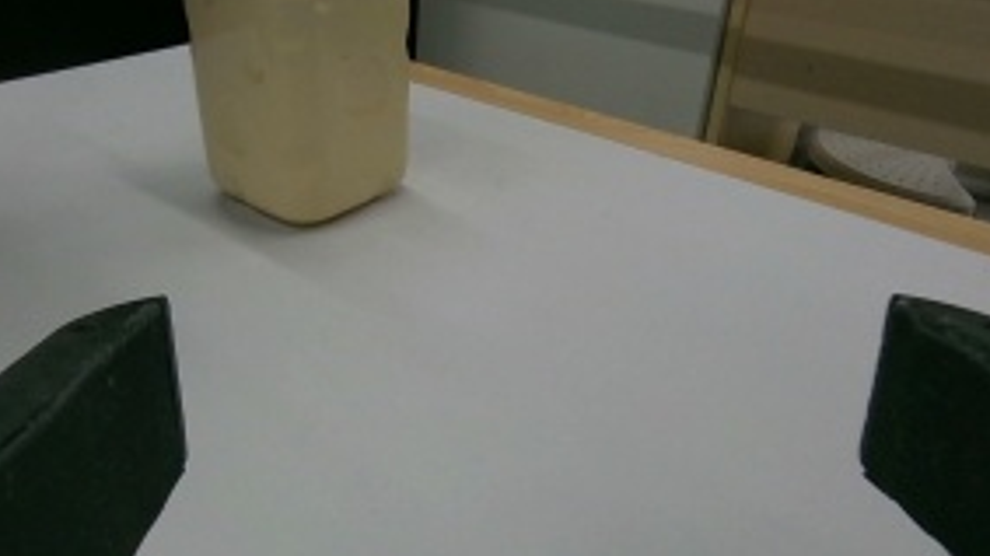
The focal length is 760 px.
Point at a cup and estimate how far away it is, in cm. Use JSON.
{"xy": [295, 22], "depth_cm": 30.6}
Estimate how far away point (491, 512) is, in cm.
21.6
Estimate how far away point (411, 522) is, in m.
0.212
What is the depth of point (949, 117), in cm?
127.7
